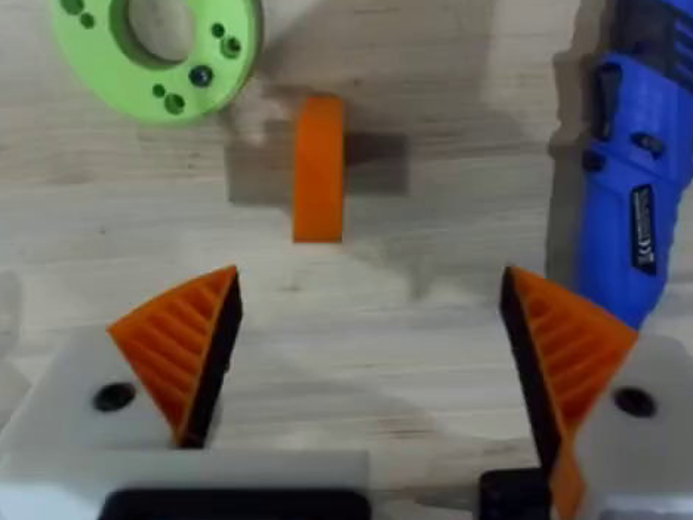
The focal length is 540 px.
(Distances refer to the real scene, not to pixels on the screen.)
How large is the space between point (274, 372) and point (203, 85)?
190mm

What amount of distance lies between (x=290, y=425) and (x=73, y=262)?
177 millimetres

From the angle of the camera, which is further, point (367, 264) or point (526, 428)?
point (526, 428)

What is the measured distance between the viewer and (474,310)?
335 mm

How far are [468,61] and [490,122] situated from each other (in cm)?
3.4

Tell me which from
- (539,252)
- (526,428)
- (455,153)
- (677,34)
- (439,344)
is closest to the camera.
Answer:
(677,34)

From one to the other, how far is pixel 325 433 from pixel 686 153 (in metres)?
0.280

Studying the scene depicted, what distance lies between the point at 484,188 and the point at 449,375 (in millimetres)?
132

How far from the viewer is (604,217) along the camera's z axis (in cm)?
26.5

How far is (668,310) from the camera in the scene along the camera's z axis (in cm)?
33.4

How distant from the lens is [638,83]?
23.7 cm

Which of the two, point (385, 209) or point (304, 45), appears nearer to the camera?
point (304, 45)

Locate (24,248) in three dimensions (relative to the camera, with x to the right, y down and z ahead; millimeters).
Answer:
(-185, -7, 316)

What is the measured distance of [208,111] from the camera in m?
0.261

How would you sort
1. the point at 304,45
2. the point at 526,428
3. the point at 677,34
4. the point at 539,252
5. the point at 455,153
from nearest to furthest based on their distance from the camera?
the point at 677,34
the point at 304,45
the point at 455,153
the point at 539,252
the point at 526,428

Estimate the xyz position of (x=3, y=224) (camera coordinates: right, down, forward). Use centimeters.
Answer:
(-19.2, -2.0, 30.9)

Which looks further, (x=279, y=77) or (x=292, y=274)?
(x=292, y=274)

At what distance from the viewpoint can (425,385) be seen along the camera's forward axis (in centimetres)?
36.4

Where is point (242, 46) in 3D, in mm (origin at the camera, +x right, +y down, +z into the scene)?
(-48, -99, 251)

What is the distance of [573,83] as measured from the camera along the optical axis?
27.0 centimetres

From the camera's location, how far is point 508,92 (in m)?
0.273

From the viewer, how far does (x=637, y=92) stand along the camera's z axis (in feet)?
0.782

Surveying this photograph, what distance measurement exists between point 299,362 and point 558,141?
0.675 feet
